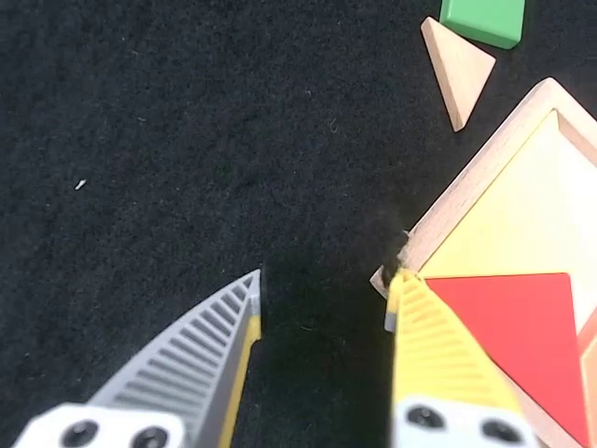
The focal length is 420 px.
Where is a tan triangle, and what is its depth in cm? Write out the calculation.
Position in the image: (463, 67)
Edge pixels: (437, 76), (493, 57)
Apparent span = sqrt((493 - 437)^2 + (76 - 57)^2) = 59 px
Physical span ≈ 2.6 cm
Depth = focal length * physical span / apparent span = 420 * 2.6 / 59 = 18.5 cm
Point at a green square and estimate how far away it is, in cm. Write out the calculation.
Position in the image: (492, 22)
Edge pixels: (444, 24), (521, 24)
Apparent span = 521 - 444 = 77 px
Physical span ≈ 3.4 cm
Depth = focal length * physical span / apparent span = 420 * 3.4 / 77 = 18.5 cm
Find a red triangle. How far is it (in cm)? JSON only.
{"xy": [519, 316], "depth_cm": 16.7}
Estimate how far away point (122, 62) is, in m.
0.159
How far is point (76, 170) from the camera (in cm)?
15.1
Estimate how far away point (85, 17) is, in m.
0.159
